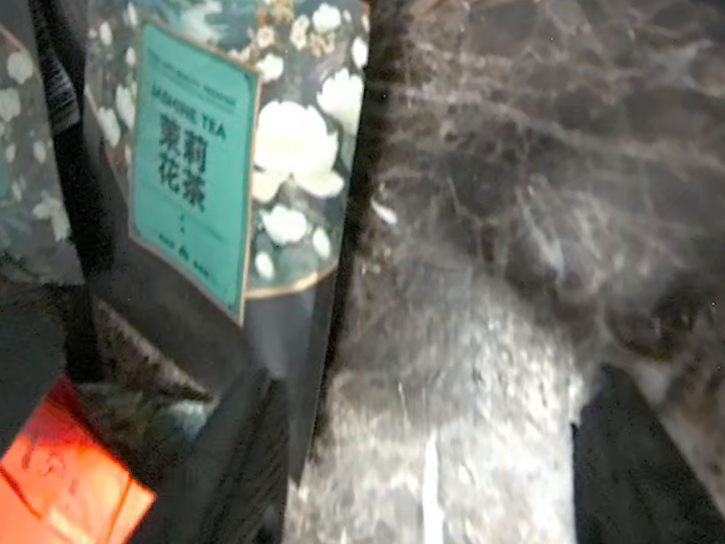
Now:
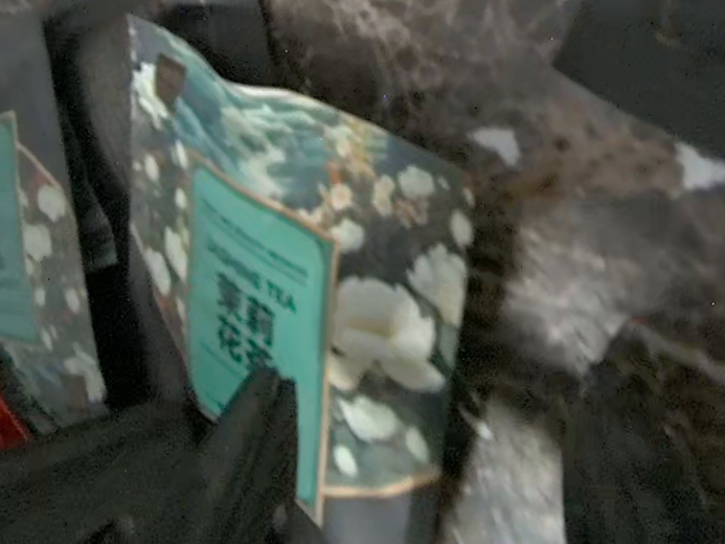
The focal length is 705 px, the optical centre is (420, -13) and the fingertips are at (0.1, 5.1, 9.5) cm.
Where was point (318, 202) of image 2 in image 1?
[247, 43]
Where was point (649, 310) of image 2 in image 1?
[517, 95]
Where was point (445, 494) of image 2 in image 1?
[343, 280]
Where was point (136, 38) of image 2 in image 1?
out of view
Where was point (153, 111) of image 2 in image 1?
out of view
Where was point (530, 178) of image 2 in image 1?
out of view
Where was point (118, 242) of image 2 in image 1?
[79, 103]
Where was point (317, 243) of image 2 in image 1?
[245, 75]
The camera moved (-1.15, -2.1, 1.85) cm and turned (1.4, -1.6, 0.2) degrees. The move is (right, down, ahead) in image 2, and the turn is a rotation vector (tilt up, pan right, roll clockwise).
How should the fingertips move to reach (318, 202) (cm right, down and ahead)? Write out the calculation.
Same point in image 1: (247, 43)
Lens distortion: small
Without the rotation = (247, 43) rotated by (-1.4, 1.6, -0.2) degrees = (268, 61)
Parallax in y = 61 − 202 = -141 px
Pixels from centre = 61 − (-13) = 74 px
Depth = (focal length × move down − pixels from centre × move ahead) / parallax = (705 × (-2.1) − 74 × 1.85) / (-141) = (-1480.5 − 136.9) / (-141) = -1617.4 / (-141) = 11.5 cm
Right of the camera ≈ -1.7 cm
Down from the camera ≈ 3.3 cm
From the fingertips = (right, down, depth) − fingertips = (-1.7, 3.3, 11.5) − (0.1, 5.1, 9.5) = (-1.8, -1.8, 2.0) cm
Between the fingers? no
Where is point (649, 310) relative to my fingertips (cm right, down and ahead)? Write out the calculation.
Same point in image 1: (517, 95)
Lens distortion: small
Without the rotation = (517, 95) rotated by (-1.4, 1.6, -0.2) degrees = (538, 113)
Parallax in y = 113 − 310 = -197 px
Pixels from centre = 113 − (-13) = 126 px
Depth = (focal length × move down − pixels from centre × move ahead) / parallax = (705 × (-2.1) − 126 × 1.85) / (-197) = (-1480.5 − 233.1) / (-197) = -1713.6 / (-197) = 8.7 cm
Right of the camera ≈ 2.8 cm
Down from the camera ≈ 3.7 cm
From the fingertips = (right, down, depth) − fingertips = (2.8, 3.7, 8.7) − (0.1, 5.1, 9.5) = (2.7, -1.4, -0.8) cm
Between the fingers? maybe
